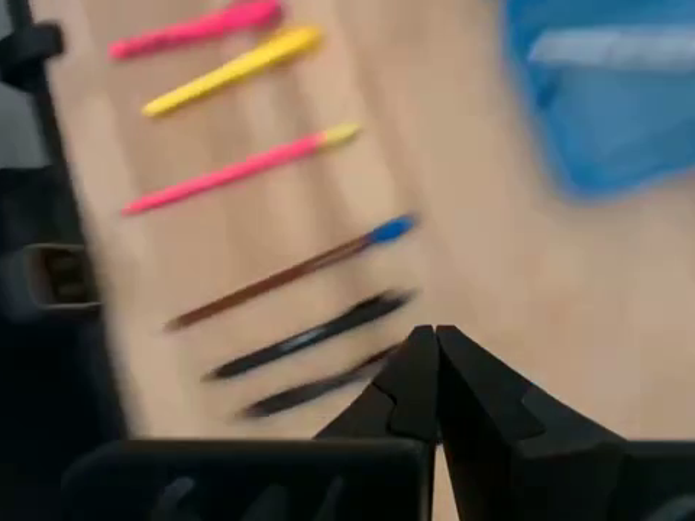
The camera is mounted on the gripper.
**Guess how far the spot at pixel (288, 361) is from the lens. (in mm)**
305 millimetres.

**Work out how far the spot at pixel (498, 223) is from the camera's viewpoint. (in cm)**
27.8 centimetres.

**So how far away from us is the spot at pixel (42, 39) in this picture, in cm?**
36.8 centimetres.

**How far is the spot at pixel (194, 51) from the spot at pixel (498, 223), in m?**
0.244 metres.

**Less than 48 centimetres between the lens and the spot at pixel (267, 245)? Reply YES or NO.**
YES.

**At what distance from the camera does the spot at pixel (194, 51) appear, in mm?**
342 millimetres.

